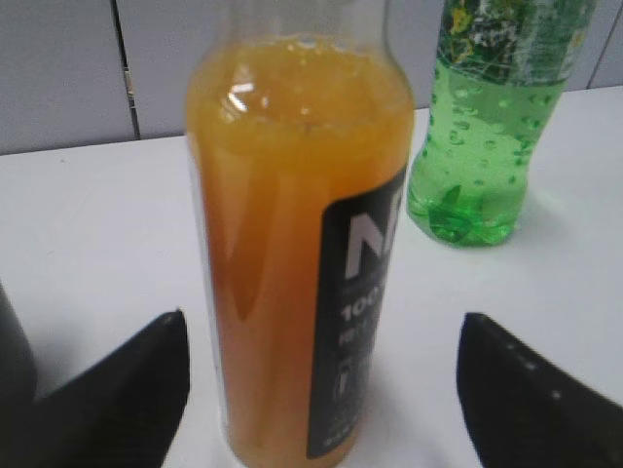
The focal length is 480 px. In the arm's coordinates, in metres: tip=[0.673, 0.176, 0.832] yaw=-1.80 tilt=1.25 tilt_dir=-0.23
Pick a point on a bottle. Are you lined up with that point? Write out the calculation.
Bottle: pixel (507, 54)
Where the gripper would land if it went straight down: (322, 349)
Gap right in the image: about 0.077 m
Gap up in the image: about 0.127 m
Image right, in the arm's axes = (cos(yaw), sin(yaw)) = (cos(-1.80), sin(-1.80)) = (-0.227, -0.974)
Image up, in the arm's axes = (-sin(yaw), cos(yaw)) = (0.974, -0.227)
Move = gap right * image right + gap up * image up = 0.077 * (-0.227, -0.974) + 0.127 * (0.974, -0.227) = (0.106, -0.104) m
Goal = tip + move = (0.673, 0.176) + (0.106, -0.104) = (0.779, 0.072) m
Distance to move = sqrt(0.106^2 + (-0.104)^2) = 0.148 m
Lined up (within 0.02 m)? 0.148 >= 0.02, so no
